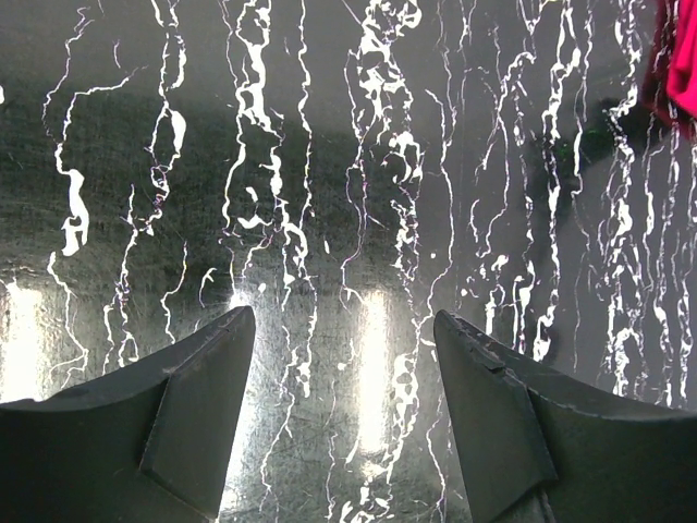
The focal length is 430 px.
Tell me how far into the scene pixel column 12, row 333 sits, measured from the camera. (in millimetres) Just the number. 244
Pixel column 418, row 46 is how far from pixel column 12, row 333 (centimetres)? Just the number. 36.7
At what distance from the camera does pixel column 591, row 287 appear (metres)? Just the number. 0.475
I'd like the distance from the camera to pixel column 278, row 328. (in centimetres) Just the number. 31.5
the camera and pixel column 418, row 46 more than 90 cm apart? nope
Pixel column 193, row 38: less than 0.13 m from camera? nope
